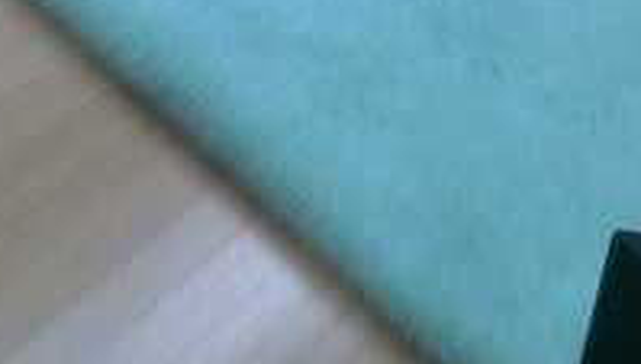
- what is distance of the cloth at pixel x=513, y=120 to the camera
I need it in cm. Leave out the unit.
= 16.7
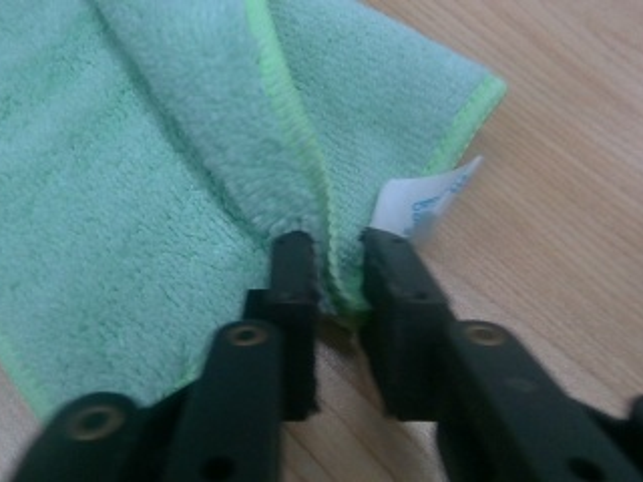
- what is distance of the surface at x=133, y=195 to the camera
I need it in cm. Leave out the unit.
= 11.1
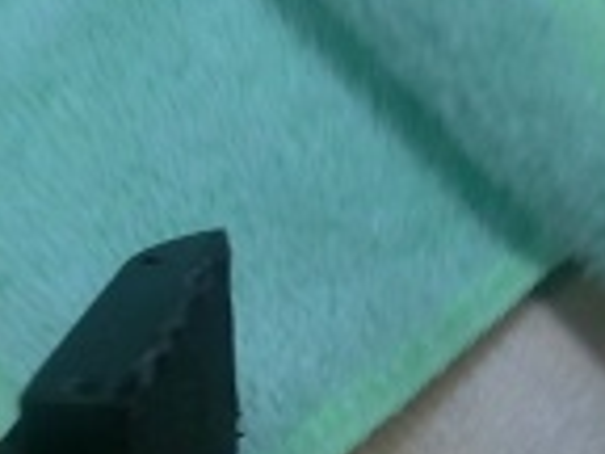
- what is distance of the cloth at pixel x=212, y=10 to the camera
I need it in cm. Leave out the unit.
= 15.5
